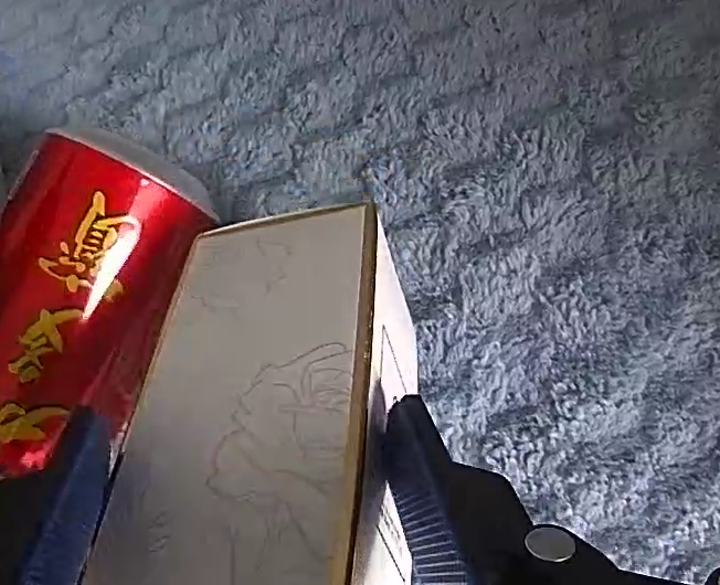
**Question:** Between the point at (x=167, y=265) and the point at (x=485, y=55), what's closest to the camera?
**Answer:** The point at (x=167, y=265)

**Question:** If I'm looking through this camera, how far away is the point at (x=335, y=86), in centimetres?
**Answer:** 20.7 cm

**Question:** Measure how far the point at (x=366, y=149) and the point at (x=335, y=86) are from each other. Give it in centimetres.
**Answer:** 2.6 cm

**Question:** Let me check the distance from the point at (x=410, y=296) to the point at (x=167, y=265). Give it in centimetres.
**Answer:** 6.5 cm

**Question:** How far away does the point at (x=410, y=296) sit from the point where this was shot, in centimetres?
**Answer:** 18.4 cm

**Question:** Depth to the point at (x=366, y=149), please. Give it in centimetres.
**Answer:** 19.9 cm

**Question:** What distance is the point at (x=498, y=444) from the camera at, in centimetres?
**Answer:** 16.9 cm

